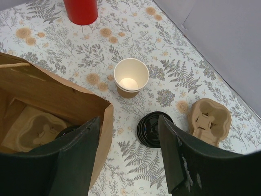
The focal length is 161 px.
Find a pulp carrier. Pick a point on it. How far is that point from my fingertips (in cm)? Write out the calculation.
Where the fingertips would meet: at (129, 120), depth: about 14.9 cm
Pulp carrier: at (209, 120), depth: about 46.2 cm
Forward = object depth - fingertip depth = 46.2 - 14.9 = 31.3 cm
Right of the fingertips: about 22.9 cm
Down from the fingertips: about 4.1 cm
Distance = sqrt(forward^2 + right^2 + down^2) = sqrt(31.3^2 + 22.9^2 + 4.1^2) = 39.0 cm
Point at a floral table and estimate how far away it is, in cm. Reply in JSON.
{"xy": [171, 53], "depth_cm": 55.4}
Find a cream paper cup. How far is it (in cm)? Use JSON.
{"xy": [131, 77], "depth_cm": 47.4}
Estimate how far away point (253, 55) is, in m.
0.44
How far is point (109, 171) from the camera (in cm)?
41.1
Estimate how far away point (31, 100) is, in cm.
34.7
